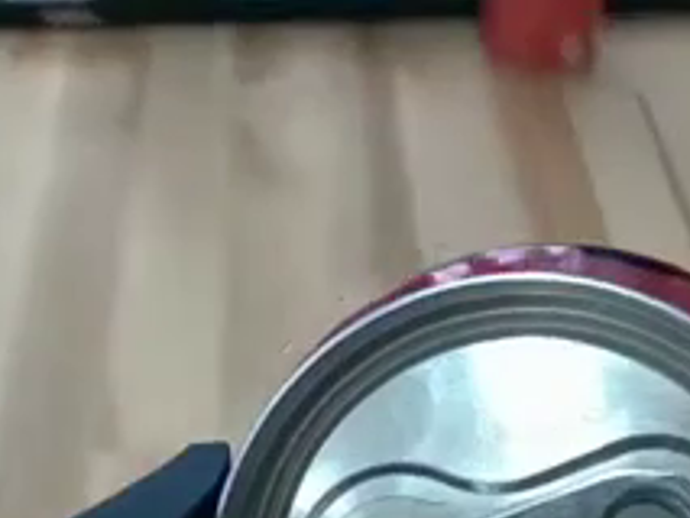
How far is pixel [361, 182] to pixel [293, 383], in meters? 0.426 m
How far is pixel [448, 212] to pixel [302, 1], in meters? 0.182 m
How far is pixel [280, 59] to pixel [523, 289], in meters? 0.520 m
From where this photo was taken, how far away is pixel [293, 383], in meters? 0.091 m
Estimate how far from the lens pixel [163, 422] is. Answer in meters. 0.412 m
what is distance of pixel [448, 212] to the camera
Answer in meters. 0.496 m
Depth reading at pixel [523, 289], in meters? 0.087 m
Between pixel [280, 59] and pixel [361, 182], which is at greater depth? Pixel [280, 59]
